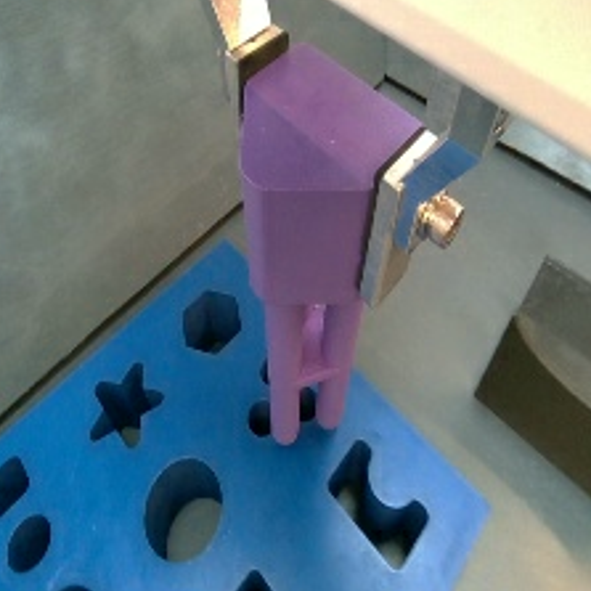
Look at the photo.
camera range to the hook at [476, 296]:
not in frame
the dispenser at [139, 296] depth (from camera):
not visible
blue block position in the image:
[117, 502]
